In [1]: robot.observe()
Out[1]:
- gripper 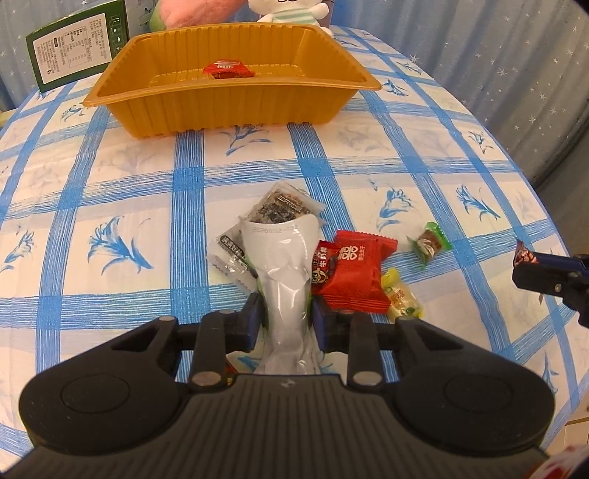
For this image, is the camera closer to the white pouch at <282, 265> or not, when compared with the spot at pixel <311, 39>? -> yes
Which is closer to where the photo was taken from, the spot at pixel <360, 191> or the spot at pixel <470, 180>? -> the spot at pixel <360, 191>
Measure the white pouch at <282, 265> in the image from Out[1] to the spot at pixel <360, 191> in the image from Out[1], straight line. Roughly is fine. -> 129 mm
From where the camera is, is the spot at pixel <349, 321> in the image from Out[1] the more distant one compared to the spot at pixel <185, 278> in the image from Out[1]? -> no
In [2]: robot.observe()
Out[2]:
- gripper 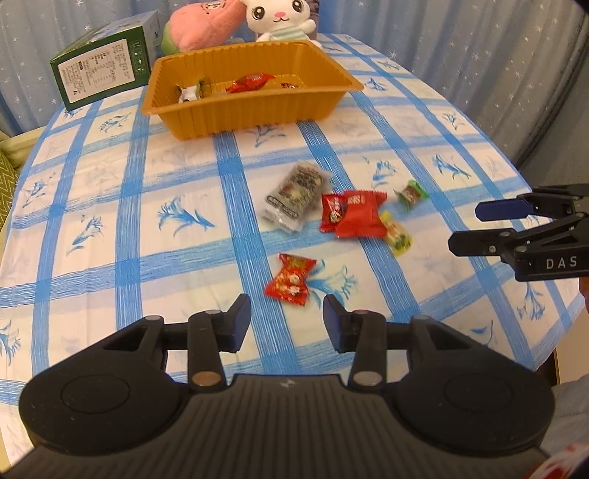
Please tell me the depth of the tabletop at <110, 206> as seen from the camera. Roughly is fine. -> 266 mm
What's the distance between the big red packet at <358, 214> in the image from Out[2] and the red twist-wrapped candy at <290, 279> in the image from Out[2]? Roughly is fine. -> 88 mm
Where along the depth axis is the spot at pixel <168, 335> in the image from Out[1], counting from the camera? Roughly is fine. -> 83 mm
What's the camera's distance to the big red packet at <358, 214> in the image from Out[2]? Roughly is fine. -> 248 mm
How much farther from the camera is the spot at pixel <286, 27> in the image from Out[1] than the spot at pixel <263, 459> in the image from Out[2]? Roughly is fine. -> 276 mm
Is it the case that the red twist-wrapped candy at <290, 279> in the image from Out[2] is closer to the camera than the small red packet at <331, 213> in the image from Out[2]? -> yes
